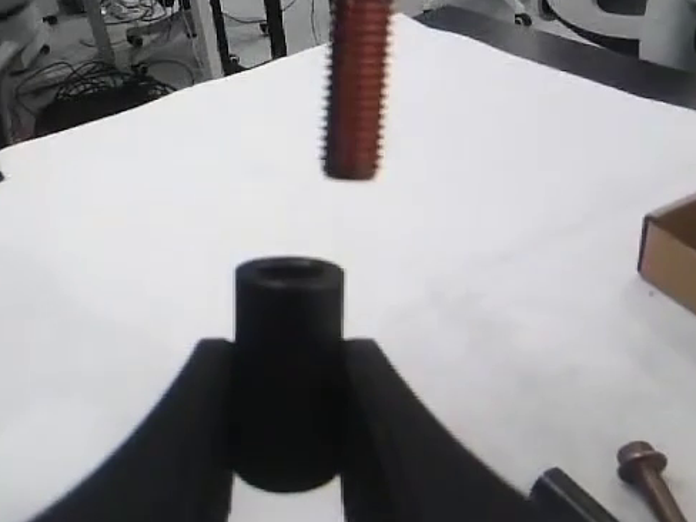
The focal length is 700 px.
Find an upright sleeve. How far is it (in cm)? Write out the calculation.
Location: (287, 305)
Edge pixels: (288, 257), (288, 492)
Apparent size = 492 − 257 = 235 px
Actual size ≈ 3.6 cm
Distance from the camera = focal length × actual size ÷ apparent size = 700 × 3.6 ÷ 235 = 10.7 cm
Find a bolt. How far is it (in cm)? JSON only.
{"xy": [354, 73], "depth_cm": 11.2}
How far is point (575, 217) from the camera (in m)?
0.456
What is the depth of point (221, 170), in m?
0.566
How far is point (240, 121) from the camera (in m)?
0.638
